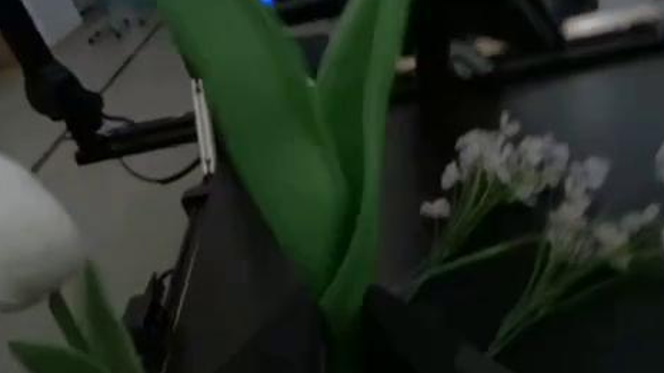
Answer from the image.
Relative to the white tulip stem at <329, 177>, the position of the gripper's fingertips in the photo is lower.
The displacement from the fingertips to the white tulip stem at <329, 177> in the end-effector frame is 0 centimeters to the left, 3 centimeters up and 1 centimeter forward.
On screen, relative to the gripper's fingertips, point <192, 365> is lower.
